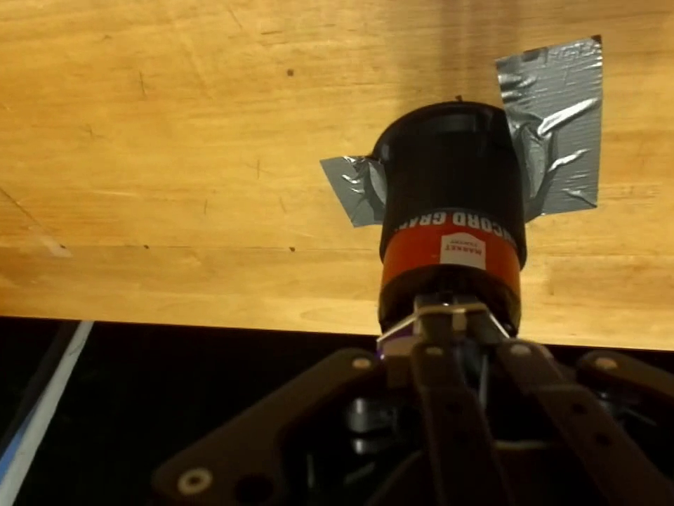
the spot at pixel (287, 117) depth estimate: 0.311 m
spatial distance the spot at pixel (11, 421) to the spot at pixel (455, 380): 0.745 m
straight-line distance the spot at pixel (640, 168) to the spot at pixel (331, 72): 0.188 m
